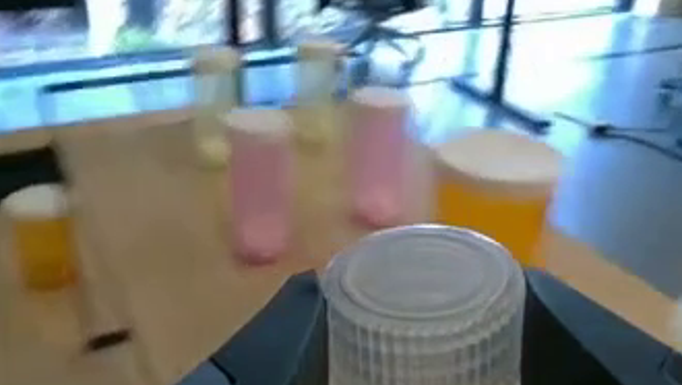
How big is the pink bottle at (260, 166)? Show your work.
Physical size ≈ 6.4 cm
Endpoints: (257, 111), (266, 262)
Size in the image = sqrt((266 - 257)^2 + (262 - 111)^2) = 151 px
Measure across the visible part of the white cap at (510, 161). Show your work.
Physical size ≈ 4.3 cm
Endpoints: (435, 149), (561, 170)
Size in the image = sqrt((561 - 435)^2 + (170 - 149)^2) = 128 px
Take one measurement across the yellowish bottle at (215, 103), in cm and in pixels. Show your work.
Physical size ≈ 6.3 cm
Endpoints: (215, 48), (215, 164)
Size in the image = 164 - 48 = 116 px
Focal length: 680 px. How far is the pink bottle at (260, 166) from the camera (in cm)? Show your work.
Depth = focal length * physical size / size in the image = 680 * 6.4 / 151 = 28.8 cm
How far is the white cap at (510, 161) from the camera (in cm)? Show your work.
Depth = focal length * physical size / size in the image = 680 * 4.3 / 128 = 22.8 cm
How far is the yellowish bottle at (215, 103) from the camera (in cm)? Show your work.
Depth = focal length * physical size / size in the image = 680 * 6.3 / 116 = 36.9 cm
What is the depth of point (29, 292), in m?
0.496
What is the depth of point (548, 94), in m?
3.532
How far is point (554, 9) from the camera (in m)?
4.764
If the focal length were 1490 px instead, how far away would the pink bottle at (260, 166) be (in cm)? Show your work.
Depth = focal length * physical size / size in the image = 1490 * 6.4 / 151 = 63.2 cm
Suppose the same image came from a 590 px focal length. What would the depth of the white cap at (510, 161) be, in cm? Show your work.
Depth = focal length * physical size / size in the image = 590 * 4.3 / 128 = 19.8 cm
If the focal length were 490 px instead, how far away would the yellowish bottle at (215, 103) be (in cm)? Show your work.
Depth = focal length * physical size / size in the image = 490 * 6.3 / 116 = 26.6 cm
